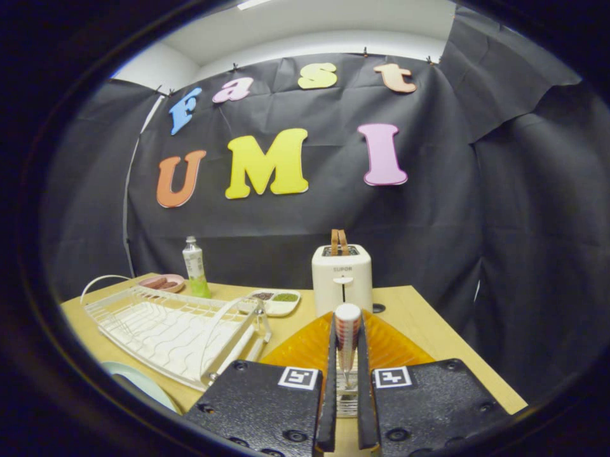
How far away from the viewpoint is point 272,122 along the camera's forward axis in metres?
0.778

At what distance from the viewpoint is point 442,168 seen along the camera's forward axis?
652mm

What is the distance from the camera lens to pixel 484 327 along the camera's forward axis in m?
0.463

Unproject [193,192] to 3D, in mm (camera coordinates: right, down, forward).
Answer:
(-520, -188, 819)

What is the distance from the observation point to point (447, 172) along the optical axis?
645 millimetres

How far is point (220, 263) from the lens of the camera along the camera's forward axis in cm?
79.4

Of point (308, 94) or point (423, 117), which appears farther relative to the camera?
point (308, 94)

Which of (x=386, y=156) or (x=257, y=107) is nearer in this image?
(x=386, y=156)

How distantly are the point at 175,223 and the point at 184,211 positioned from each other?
8.5 cm

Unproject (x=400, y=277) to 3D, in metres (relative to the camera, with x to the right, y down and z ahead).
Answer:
(0.352, 0.211, 0.687)

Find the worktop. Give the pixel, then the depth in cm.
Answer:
(438, 336), 25.9 cm

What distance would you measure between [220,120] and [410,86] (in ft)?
3.109

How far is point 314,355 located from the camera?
0.281 ft

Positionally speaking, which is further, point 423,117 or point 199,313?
point 423,117

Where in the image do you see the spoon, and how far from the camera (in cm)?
(347, 336), 10.5 cm

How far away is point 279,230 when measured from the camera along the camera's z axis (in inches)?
30.01

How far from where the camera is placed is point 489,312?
0.460 m

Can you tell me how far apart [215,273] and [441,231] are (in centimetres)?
93.7

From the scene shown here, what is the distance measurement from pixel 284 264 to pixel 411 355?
0.701 metres
